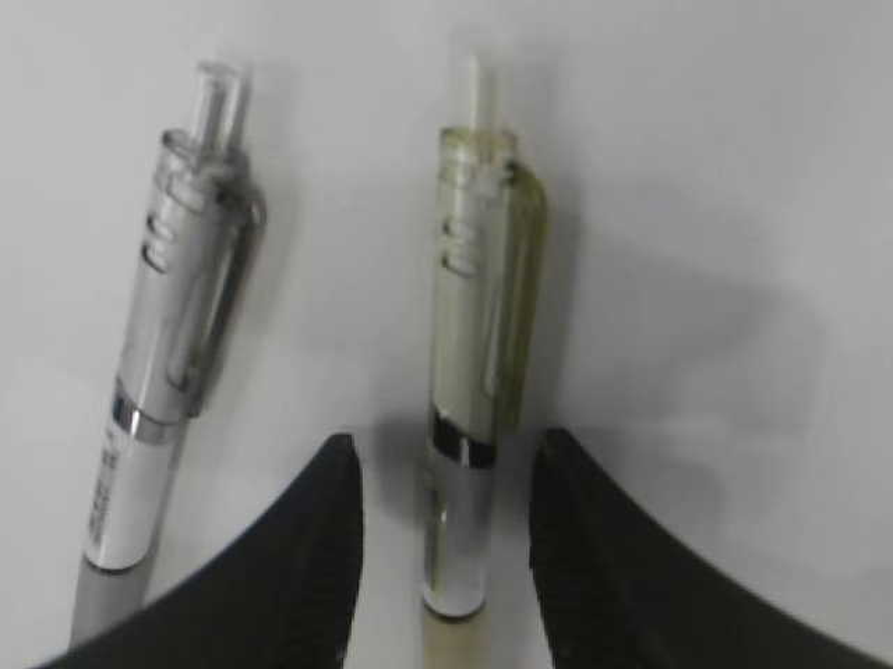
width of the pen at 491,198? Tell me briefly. Best guess: 15 mm.
